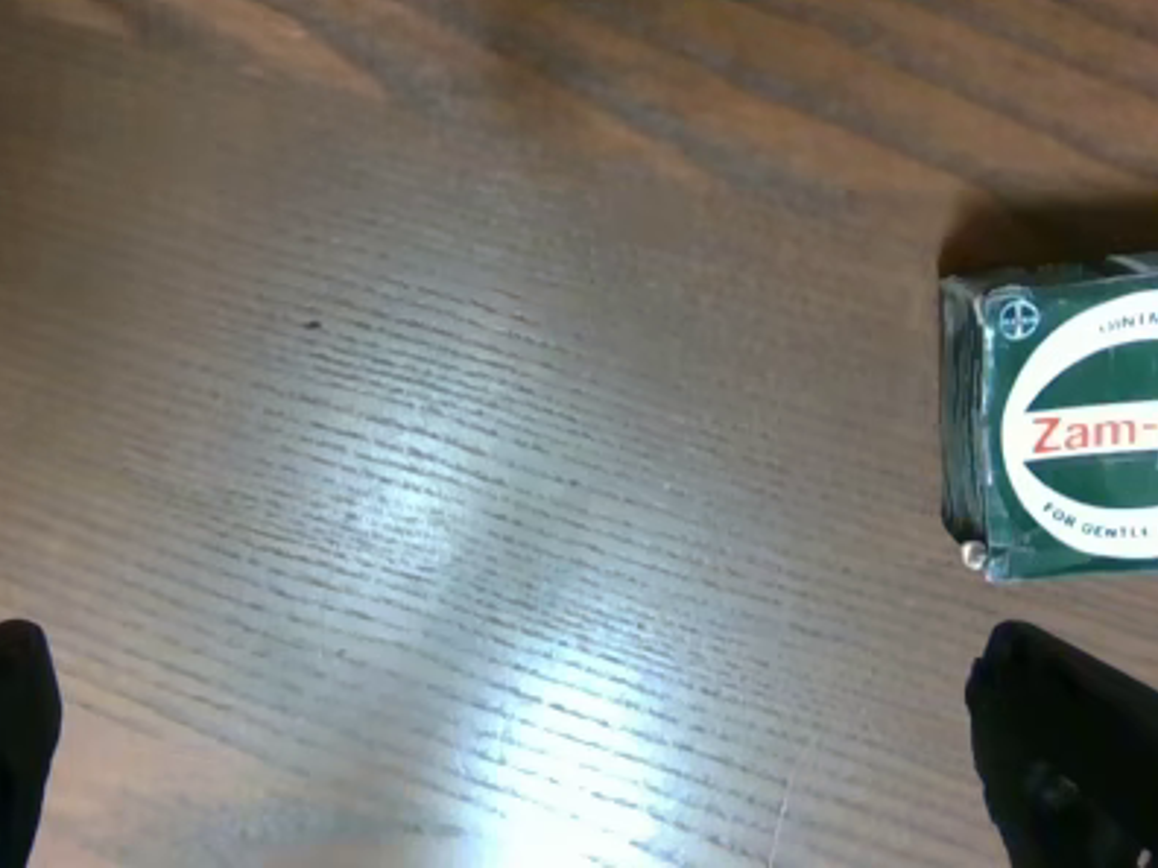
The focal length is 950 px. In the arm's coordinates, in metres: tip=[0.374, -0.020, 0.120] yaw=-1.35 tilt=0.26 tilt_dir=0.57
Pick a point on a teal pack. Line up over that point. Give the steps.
Teal pack: at (1130, 360)
Spot straight below the gripper: (549, 375)
Error right in the picture: about 0.114 m
Error up in the picture: about 0.013 m
Picture right, in the arm's axes = (cos(yaw), sin(yaw)) = (cos(-1.35), sin(-1.35)) = (0.219, -0.976)
Picture up, in the arm's axes = (-sin(yaw), cos(yaw)) = (0.976, 0.219)
Move = error right * picture right + error up * picture up = 0.114 * (0.219, -0.976) + 0.013 * (0.976, 0.219) = (0.038, -0.108) m
Goal = tip + move = (0.374, -0.020) + (0.038, -0.108) = (0.412, -0.128) m
Distance to move = sqrt(0.038^2 + (-0.108)^2) = 0.114 m
Already lined up (within 0.02 m)? 0.114 >= 0.02, so no
